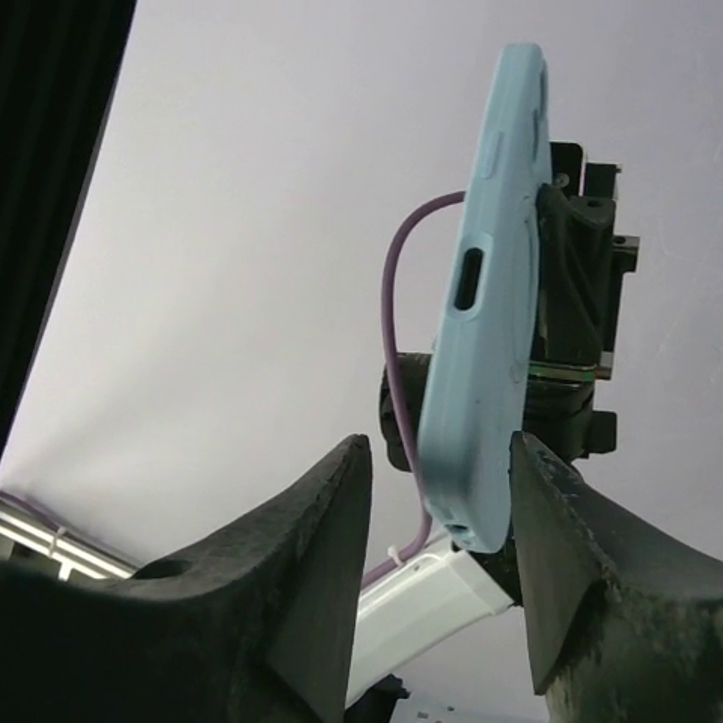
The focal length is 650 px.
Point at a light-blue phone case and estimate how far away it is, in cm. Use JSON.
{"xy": [475, 398], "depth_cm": 15.0}
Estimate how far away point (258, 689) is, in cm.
6.2
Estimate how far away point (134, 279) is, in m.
0.80
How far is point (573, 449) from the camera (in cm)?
36.6
